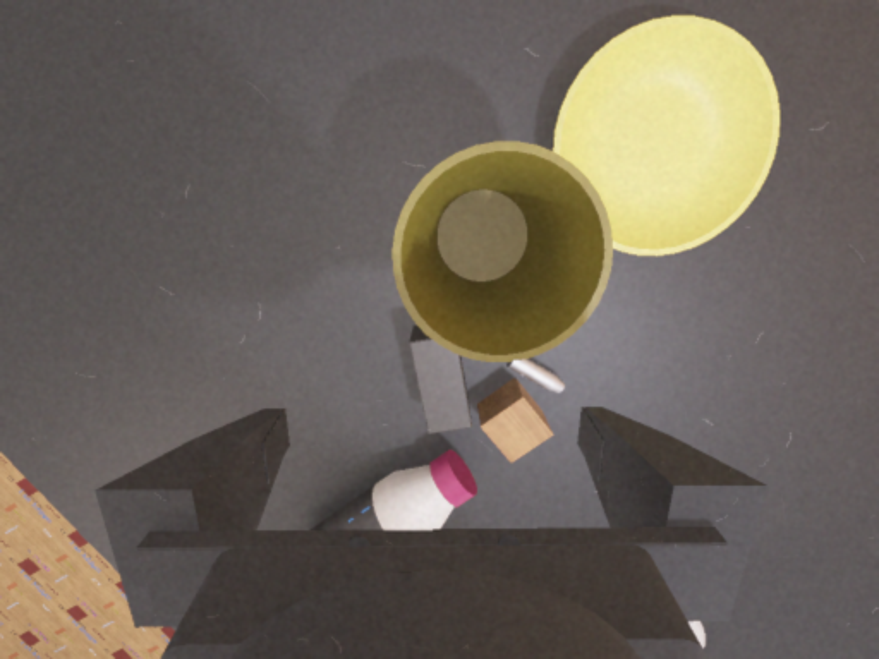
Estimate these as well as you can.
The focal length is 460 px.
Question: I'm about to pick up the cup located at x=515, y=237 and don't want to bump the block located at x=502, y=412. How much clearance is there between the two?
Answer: 6 centimeters

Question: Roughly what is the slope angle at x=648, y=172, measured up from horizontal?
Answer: 0°

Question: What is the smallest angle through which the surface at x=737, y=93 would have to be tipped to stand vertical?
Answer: 47°

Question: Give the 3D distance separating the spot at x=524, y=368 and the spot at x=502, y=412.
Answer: 3 centimeters

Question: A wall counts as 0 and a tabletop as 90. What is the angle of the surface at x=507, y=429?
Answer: 90°

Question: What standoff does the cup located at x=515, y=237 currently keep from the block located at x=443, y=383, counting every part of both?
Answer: 2 centimeters

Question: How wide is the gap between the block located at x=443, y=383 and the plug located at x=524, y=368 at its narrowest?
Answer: 2 centimeters

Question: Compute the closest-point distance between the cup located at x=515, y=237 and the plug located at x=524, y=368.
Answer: 4 centimeters

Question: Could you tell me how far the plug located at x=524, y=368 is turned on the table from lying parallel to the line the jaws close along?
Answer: 31°

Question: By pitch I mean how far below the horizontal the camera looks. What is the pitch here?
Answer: 73°

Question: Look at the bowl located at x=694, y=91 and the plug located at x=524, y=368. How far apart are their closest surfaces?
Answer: 8 centimeters

